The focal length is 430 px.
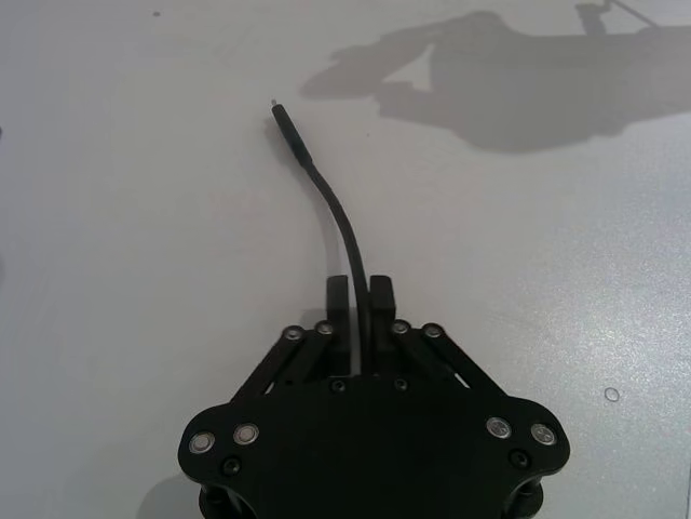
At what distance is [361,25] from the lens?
0.255m

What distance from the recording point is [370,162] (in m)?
0.204

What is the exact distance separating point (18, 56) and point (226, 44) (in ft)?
0.441

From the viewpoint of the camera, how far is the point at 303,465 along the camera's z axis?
0.093 meters

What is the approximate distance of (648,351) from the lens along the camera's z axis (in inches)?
5.98

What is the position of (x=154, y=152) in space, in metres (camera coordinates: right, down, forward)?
(-0.098, -0.057, 0.218)

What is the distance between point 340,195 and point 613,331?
12.3 cm

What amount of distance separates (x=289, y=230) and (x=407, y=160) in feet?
0.215

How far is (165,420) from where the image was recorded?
154 mm

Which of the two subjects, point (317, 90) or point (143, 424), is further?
point (317, 90)

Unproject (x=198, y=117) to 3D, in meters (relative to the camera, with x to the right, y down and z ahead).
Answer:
(-0.080, -0.079, 0.228)

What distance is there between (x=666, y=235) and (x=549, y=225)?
46mm

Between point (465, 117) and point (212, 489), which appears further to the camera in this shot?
point (465, 117)

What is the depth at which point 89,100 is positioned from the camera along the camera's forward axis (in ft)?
0.796

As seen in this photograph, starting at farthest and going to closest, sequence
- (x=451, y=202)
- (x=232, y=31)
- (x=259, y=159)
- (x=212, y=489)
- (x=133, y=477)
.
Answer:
1. (x=232, y=31)
2. (x=259, y=159)
3. (x=451, y=202)
4. (x=133, y=477)
5. (x=212, y=489)

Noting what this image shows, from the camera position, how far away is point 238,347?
16.5 centimetres

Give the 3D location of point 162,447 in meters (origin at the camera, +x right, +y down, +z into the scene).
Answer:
(-0.065, 0.065, 0.149)

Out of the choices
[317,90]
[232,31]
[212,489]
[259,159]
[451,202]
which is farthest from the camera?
[232,31]

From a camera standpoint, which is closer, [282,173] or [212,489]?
[212,489]

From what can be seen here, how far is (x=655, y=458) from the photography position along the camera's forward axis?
5.35 inches

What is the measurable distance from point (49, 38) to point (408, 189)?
10.29 inches

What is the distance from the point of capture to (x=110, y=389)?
0.527 feet
